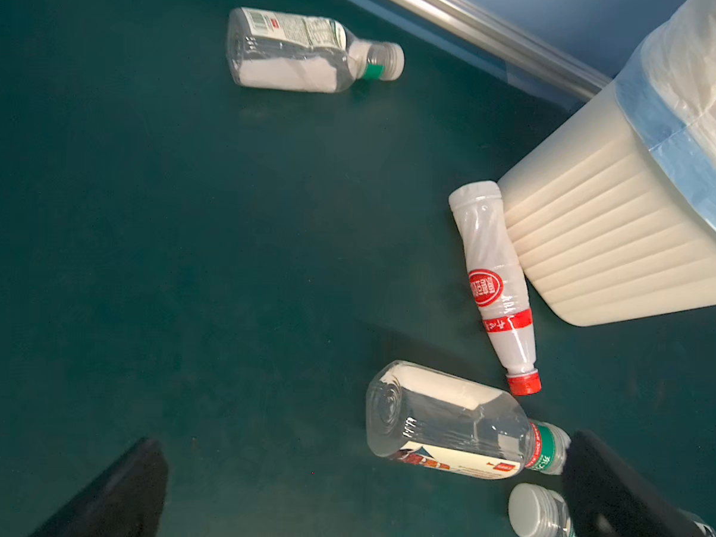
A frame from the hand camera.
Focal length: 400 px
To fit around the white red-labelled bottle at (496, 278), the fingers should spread 5 cm.
